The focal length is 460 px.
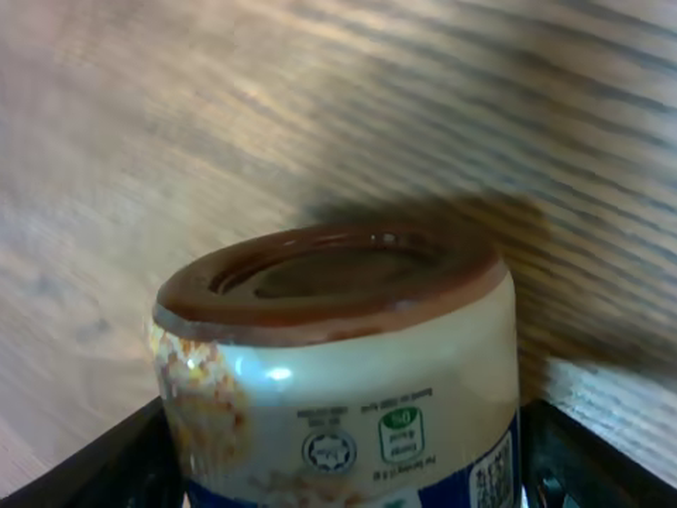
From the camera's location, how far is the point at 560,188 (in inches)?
3.78

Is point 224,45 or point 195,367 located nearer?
point 195,367

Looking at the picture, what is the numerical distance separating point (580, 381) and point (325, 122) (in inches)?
3.54

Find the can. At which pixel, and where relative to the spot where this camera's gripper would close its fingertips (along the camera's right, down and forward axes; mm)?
(340, 369), offset (-5, -19, -33)

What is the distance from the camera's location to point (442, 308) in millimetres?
66

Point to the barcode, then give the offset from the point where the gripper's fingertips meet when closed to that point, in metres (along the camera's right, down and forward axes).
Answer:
(495, 466), offset (0.020, 0.000, -0.021)

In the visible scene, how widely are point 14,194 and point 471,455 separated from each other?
0.693 feet

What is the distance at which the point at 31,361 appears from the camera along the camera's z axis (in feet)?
0.766

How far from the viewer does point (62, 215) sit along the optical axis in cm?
18.7

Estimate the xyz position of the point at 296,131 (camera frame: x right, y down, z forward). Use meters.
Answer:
(-0.011, -0.033, 0.124)

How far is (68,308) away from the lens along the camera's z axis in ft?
0.667

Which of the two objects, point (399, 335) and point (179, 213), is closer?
point (399, 335)

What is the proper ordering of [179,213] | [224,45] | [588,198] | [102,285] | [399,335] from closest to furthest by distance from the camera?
1. [399,335]
2. [588,198]
3. [224,45]
4. [179,213]
5. [102,285]

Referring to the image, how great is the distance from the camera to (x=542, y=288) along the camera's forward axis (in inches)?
4.08

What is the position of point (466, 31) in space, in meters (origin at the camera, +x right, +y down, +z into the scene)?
(0.028, -0.048, 0.097)

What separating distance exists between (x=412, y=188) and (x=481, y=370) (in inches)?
2.19

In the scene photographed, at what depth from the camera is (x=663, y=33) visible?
0.265 ft

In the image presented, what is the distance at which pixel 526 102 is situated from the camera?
0.095m

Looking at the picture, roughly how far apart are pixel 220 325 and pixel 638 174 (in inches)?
3.33
